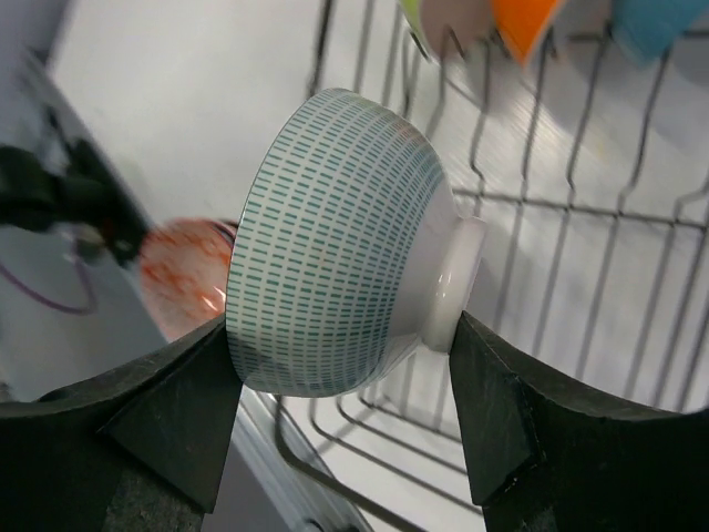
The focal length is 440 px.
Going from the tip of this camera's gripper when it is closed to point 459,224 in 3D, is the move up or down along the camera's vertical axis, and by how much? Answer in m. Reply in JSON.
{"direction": "up", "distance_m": 0.031}

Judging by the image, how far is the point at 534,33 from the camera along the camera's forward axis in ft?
0.687

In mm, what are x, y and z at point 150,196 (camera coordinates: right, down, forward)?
(-269, -85, 547)

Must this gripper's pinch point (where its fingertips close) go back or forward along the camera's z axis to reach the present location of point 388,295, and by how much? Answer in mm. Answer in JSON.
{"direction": "back", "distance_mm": 33}

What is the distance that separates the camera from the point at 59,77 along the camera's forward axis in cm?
63.9

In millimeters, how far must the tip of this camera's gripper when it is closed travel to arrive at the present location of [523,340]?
223

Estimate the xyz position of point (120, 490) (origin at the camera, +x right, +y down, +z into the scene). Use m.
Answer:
(-0.041, 0.038, 0.073)

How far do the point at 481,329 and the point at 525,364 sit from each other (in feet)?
0.085

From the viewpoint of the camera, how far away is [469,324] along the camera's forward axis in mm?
125

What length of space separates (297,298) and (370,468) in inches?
13.85

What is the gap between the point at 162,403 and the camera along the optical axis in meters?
0.087

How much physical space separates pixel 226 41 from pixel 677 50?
40.8 centimetres

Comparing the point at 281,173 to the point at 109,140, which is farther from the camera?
the point at 109,140

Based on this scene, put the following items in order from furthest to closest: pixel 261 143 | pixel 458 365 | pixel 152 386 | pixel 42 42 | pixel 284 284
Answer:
pixel 42 42 > pixel 261 143 > pixel 458 365 > pixel 284 284 > pixel 152 386

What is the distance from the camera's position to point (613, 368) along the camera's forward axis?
29.9 cm

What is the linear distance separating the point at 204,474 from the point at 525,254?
0.899 ft

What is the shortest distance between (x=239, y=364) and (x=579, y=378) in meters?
0.272

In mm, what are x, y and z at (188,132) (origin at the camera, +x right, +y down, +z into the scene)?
(-202, -153, 503)

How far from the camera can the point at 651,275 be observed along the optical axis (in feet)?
0.931

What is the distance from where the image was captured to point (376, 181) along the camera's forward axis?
0.114 m

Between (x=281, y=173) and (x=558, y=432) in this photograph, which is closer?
(x=558, y=432)

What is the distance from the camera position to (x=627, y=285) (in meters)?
0.291

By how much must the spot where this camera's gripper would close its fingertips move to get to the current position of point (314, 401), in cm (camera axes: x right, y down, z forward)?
(-4.4, 12.0, 28.7)

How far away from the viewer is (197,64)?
48.9 cm

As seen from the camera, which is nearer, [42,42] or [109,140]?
[109,140]

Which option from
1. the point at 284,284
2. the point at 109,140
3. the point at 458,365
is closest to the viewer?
the point at 284,284
